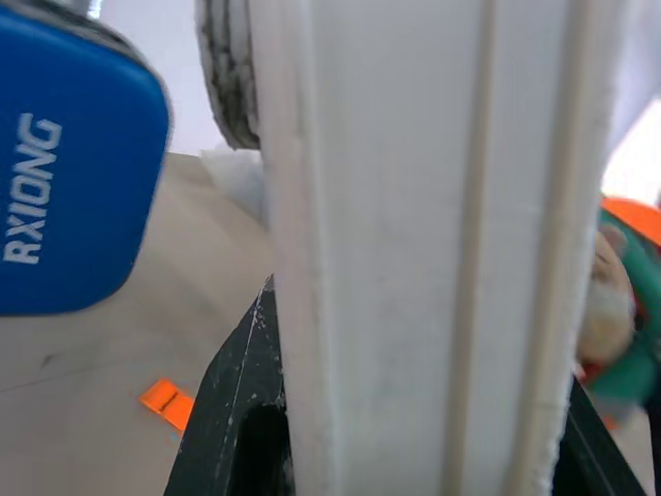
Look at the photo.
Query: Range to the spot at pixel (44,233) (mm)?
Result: Approximately 265mm
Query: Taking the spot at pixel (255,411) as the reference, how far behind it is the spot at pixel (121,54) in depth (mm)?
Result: Approximately 176mm
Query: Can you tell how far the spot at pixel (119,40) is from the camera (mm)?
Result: Approximately 255mm
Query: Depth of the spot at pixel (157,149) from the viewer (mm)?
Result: Approximately 277mm
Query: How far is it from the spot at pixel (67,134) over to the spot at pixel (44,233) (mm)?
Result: Approximately 70mm
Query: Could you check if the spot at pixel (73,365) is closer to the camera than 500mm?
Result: Yes
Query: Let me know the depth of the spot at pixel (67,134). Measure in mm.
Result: Approximately 240mm
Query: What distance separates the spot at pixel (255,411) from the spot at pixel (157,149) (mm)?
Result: Approximately 259mm
